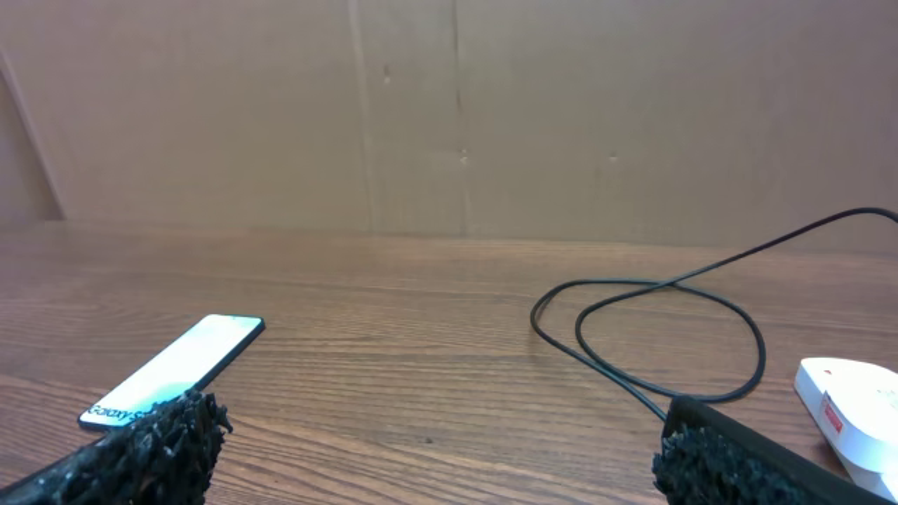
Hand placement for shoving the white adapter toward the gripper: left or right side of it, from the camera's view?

right

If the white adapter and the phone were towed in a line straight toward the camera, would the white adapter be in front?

yes

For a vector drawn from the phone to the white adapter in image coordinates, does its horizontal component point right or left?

right

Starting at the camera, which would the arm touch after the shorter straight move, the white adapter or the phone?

the white adapter

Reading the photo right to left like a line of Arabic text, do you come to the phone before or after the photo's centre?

after

